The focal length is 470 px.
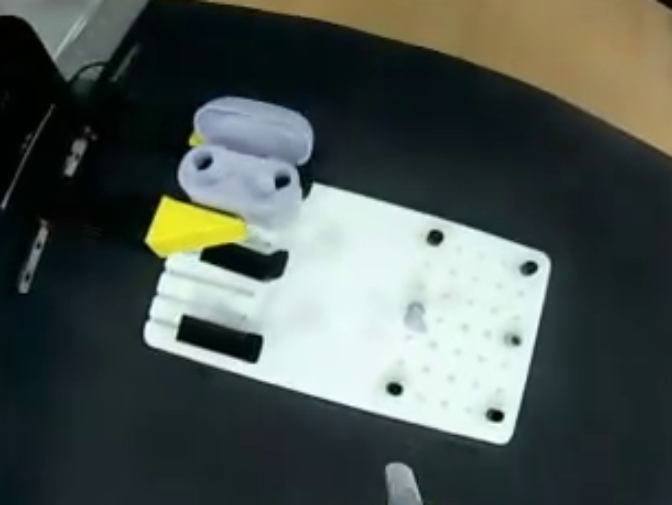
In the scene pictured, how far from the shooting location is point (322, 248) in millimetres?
361

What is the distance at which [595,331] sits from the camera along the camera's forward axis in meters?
0.347

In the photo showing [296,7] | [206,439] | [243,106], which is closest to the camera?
[243,106]

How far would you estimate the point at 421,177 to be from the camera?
0.385 m

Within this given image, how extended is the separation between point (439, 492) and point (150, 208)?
0.284 meters

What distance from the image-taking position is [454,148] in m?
0.393

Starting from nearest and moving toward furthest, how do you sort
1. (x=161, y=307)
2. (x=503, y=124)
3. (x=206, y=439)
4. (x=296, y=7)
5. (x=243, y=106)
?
(x=243, y=106) < (x=206, y=439) < (x=161, y=307) < (x=503, y=124) < (x=296, y=7)

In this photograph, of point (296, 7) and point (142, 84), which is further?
point (296, 7)

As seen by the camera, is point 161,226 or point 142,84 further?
point 142,84

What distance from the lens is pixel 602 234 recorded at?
0.371 metres

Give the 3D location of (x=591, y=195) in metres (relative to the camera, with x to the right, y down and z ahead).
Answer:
(0.229, -0.062, 0.382)

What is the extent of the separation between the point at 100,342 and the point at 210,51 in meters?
0.288

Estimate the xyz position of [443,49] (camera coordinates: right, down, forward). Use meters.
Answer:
(0.304, -0.643, 1.329)

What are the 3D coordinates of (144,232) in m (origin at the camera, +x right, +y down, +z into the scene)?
(-0.080, -0.011, 0.185)

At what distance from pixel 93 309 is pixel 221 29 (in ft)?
0.968

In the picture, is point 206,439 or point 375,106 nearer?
point 206,439

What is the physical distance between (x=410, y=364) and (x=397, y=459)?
0.073 metres

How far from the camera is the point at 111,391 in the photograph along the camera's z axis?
0.339 metres

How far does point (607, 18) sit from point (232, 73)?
1.648 m

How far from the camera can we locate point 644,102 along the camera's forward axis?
129.8 centimetres

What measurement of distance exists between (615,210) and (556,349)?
15.0 cm

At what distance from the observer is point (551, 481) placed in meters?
0.312

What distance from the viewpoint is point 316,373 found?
1.099 feet
